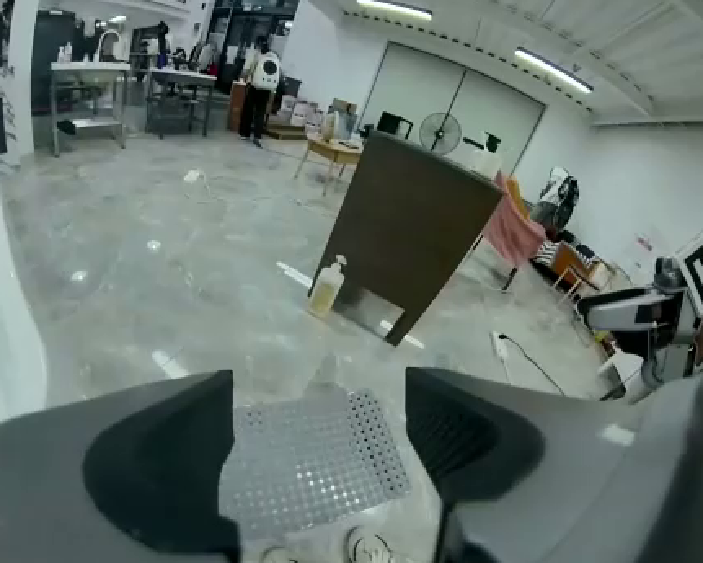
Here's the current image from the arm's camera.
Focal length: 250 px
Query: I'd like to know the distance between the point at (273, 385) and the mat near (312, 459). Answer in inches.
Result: about 10 inches
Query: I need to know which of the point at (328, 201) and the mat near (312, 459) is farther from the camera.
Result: the point at (328, 201)
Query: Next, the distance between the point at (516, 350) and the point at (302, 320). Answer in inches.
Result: about 54 inches
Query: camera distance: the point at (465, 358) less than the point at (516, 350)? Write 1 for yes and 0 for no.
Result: 1
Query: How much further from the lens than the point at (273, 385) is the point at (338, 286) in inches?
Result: about 8 inches
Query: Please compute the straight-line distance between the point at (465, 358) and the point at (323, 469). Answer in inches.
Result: about 35 inches
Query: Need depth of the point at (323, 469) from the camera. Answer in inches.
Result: about 24 inches
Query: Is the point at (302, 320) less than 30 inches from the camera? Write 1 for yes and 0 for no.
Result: 0
